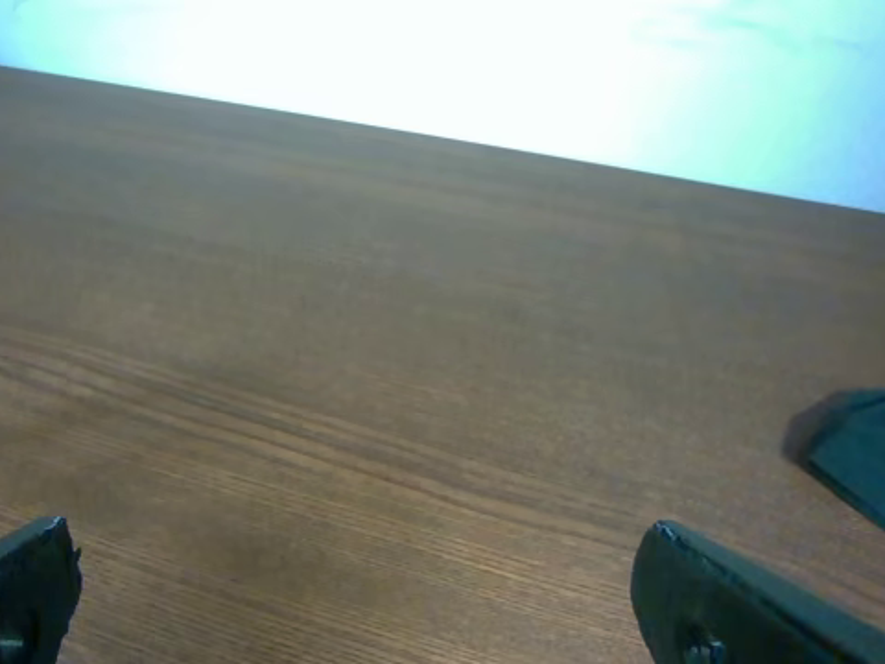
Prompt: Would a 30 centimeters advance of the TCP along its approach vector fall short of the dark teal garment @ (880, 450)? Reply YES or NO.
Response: NO

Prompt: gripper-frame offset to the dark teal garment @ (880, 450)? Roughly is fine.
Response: Move 25 centimeters to the right, 10 centimeters down and 17 centimeters forward.

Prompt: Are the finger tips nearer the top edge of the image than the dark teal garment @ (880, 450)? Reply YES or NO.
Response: NO.

